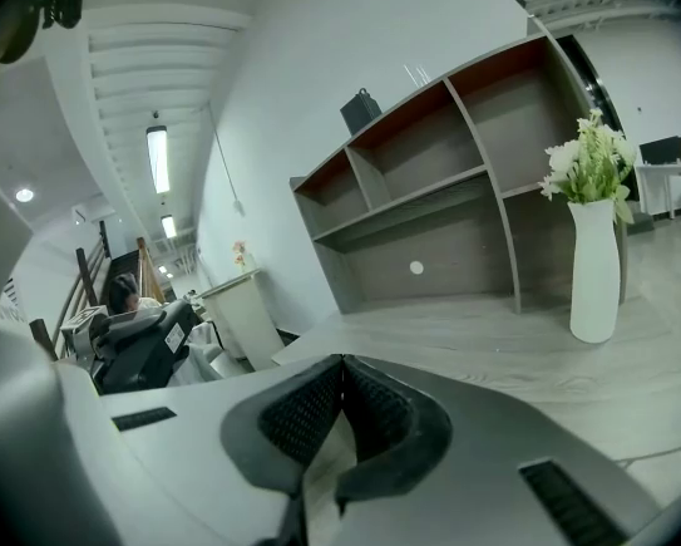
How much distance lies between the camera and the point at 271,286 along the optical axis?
147.2 centimetres

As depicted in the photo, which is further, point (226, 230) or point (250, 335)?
point (226, 230)

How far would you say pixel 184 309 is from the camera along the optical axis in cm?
24.7

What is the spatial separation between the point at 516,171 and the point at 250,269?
1690 mm

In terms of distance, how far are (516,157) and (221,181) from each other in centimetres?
198.2

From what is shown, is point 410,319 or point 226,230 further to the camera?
point 226,230

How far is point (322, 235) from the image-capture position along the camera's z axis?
0.648 meters

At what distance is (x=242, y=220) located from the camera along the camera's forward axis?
4.623 feet

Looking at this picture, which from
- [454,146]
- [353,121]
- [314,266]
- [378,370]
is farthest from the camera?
[314,266]

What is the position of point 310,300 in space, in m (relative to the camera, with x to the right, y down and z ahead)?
(-0.183, 0.168, 1.140)

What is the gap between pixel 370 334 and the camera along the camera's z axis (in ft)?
1.724

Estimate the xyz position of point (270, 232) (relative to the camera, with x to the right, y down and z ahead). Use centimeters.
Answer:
(-45.4, -25.4, 116.7)

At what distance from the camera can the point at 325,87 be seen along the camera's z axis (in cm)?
51.7

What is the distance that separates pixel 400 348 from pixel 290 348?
1.271 feet

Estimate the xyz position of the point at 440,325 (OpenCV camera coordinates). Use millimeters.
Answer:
(244, 132, 423)

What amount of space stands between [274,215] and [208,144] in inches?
53.17

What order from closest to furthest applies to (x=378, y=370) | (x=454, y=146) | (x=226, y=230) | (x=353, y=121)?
(x=378, y=370)
(x=454, y=146)
(x=353, y=121)
(x=226, y=230)

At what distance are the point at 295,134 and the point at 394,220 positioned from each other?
23.62 inches

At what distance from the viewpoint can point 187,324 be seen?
9.62 inches

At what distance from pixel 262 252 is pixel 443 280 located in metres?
1.224

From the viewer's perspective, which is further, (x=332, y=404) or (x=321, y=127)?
(x=321, y=127)

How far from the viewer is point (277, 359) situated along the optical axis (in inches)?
22.80

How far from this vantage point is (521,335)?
261 mm
